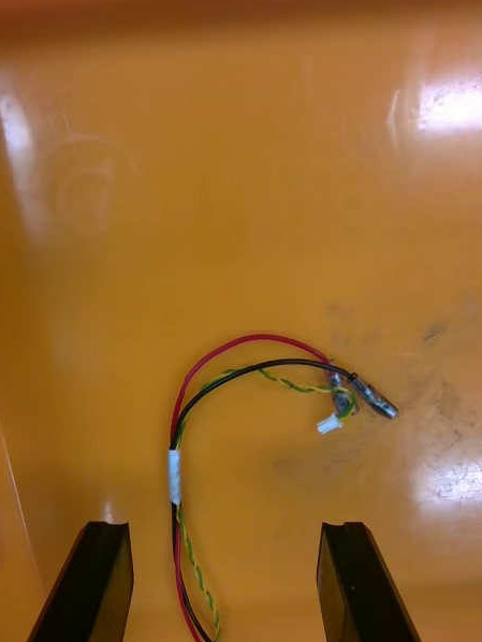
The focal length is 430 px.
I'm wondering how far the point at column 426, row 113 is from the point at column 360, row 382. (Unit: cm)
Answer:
9.2
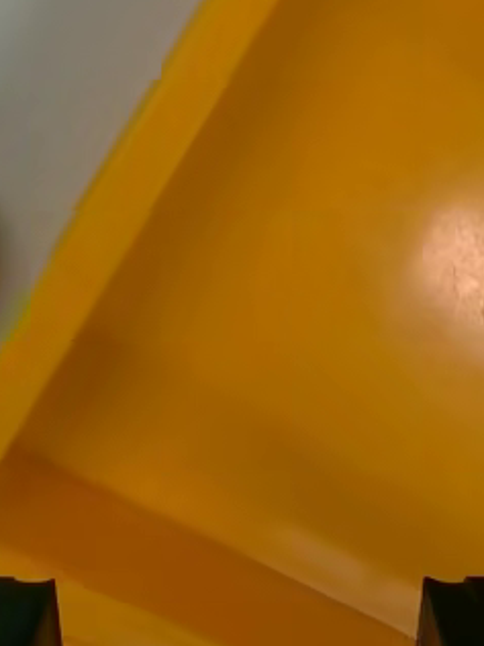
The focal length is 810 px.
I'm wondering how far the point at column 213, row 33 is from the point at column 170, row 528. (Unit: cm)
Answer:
17.8
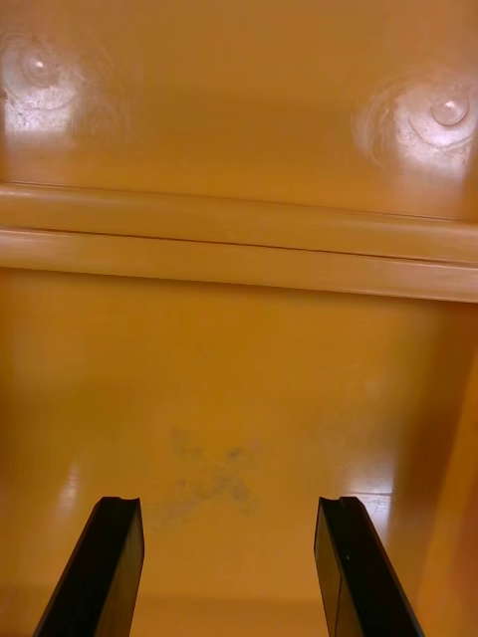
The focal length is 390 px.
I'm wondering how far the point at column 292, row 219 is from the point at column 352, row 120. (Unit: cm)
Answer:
9.0
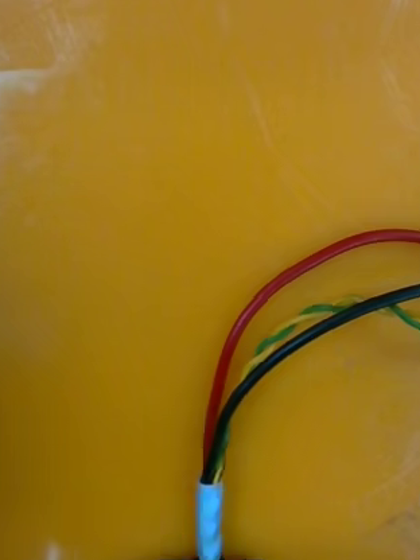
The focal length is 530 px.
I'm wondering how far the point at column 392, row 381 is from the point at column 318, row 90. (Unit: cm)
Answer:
4.8
